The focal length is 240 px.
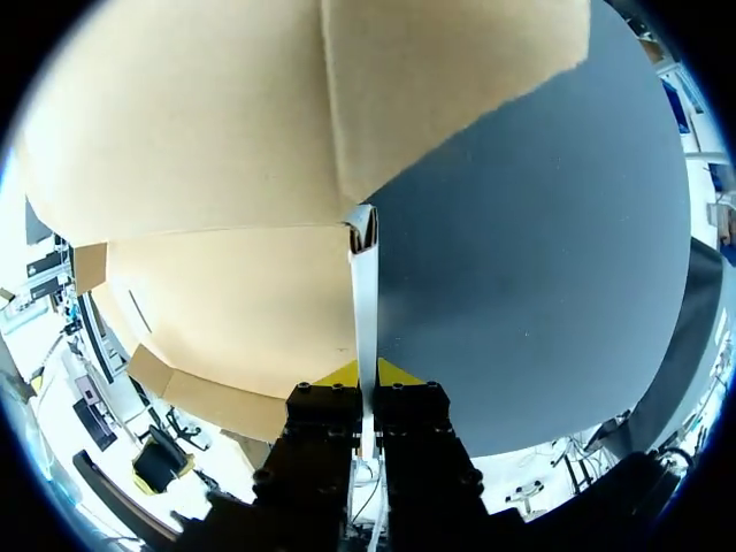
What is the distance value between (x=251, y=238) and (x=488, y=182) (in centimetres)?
14.6

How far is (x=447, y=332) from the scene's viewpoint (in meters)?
0.170

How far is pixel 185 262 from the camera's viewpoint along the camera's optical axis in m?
0.110

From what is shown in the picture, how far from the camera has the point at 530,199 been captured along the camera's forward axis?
0.445 feet

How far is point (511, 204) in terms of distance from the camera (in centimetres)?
14.0

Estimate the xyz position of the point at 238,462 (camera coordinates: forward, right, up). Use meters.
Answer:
(1.618, -1.325, -1.880)

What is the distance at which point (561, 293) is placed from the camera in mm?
146

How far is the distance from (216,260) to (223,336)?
0.173 ft

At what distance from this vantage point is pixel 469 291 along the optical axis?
15.9 centimetres

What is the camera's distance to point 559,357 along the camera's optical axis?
158mm

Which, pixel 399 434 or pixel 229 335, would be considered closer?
pixel 399 434

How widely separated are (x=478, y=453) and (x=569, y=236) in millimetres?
242

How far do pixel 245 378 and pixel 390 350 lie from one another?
0.366ft

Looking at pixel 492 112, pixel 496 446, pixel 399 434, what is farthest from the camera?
pixel 496 446

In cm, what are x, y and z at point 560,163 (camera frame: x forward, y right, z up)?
(12.3, 14.0, 8.3)

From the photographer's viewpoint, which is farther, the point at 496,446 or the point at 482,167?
the point at 496,446

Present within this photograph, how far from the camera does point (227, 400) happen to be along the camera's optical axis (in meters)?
0.143
